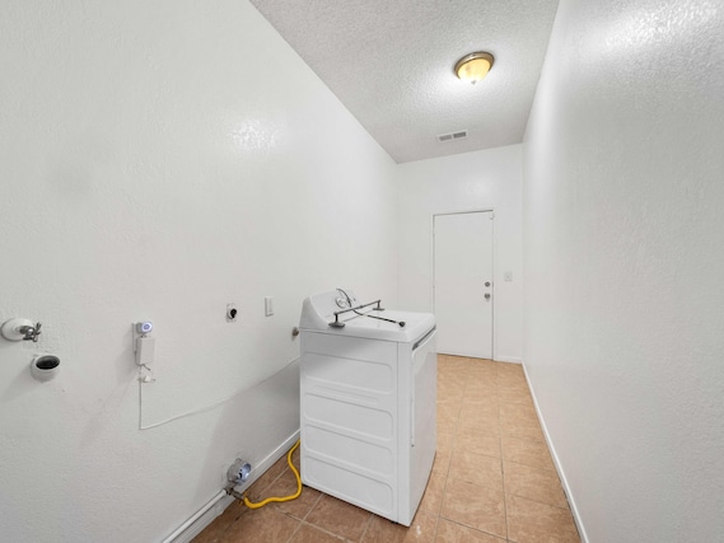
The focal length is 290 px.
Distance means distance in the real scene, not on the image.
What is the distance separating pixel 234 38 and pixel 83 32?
78 cm

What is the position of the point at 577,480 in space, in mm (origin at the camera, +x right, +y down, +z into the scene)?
(1023, 997, 1386)

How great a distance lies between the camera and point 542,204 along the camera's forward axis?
2273 mm

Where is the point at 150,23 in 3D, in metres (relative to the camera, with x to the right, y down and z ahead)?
(-0.87, -1.02, 1.16)

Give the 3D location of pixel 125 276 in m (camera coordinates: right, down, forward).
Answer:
(-0.91, 0.02, 1.08)

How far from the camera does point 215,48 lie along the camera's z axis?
1435 millimetres

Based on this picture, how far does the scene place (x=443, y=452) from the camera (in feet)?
6.33

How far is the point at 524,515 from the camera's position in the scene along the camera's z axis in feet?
4.72

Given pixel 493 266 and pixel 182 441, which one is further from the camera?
pixel 493 266

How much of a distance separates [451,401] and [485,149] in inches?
120

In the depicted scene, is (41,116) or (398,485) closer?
(41,116)

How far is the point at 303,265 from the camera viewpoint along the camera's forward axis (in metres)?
2.09

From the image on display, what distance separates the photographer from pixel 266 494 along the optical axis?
1.57m

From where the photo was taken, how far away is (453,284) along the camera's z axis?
3939 millimetres

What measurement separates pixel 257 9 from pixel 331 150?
3.31ft

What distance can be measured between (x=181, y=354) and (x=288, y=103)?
66.7 inches

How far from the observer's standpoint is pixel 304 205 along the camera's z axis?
6.93 feet

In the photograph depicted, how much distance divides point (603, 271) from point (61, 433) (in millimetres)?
1964

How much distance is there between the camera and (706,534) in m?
0.57

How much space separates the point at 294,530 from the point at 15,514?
1016 mm

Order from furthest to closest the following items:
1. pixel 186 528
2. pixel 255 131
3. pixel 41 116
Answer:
pixel 255 131 → pixel 186 528 → pixel 41 116

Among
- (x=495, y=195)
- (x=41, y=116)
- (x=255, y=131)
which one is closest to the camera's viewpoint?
(x=41, y=116)

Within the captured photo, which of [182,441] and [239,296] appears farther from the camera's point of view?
[239,296]
